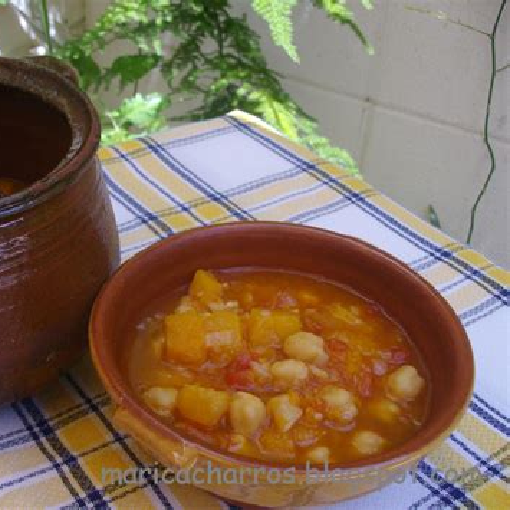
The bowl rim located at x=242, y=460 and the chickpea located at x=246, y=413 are 1.3 inches apart.
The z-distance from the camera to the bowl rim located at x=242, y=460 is 14.2 inches.
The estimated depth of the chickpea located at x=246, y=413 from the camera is 15.5 inches.
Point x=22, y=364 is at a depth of 16.0 inches.
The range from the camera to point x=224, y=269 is 18.5 inches.
